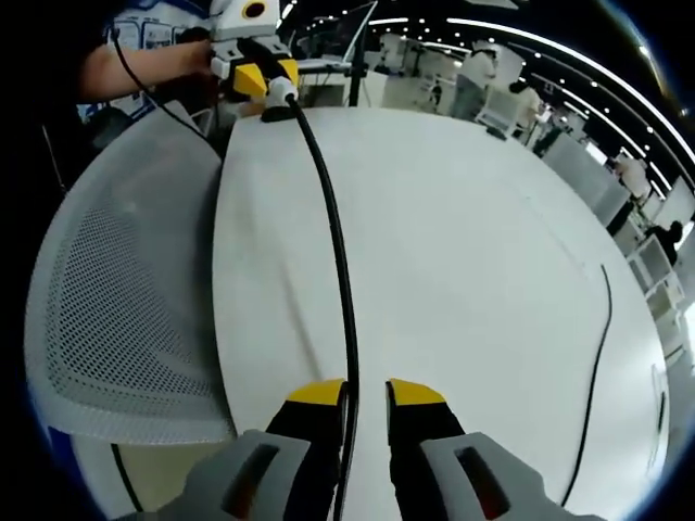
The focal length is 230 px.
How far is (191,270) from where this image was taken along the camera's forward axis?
0.211 meters

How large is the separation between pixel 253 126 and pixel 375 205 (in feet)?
1.383

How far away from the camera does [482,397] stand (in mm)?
168

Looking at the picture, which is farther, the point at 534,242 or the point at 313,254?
the point at 534,242

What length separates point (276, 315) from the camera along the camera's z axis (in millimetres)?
195

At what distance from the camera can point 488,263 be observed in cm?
26.9

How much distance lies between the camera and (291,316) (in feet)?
0.647

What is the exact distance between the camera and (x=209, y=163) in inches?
12.09

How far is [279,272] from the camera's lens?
222 mm

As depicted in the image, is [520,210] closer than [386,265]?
No

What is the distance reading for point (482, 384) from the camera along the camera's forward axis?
176 millimetres

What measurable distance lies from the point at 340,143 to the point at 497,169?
0.411 metres

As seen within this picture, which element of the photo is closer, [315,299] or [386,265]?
[315,299]

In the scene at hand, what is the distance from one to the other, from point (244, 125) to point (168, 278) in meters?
0.487

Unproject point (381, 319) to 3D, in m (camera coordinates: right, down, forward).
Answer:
(0.023, 0.046, 0.206)

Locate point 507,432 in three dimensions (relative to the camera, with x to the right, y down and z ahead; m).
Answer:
(0.147, 0.159, 0.144)

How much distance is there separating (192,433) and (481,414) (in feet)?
0.773

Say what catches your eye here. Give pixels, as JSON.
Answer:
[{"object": "grey mesh chair", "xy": [121, 294]}, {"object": "cable", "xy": [338, 241]}]
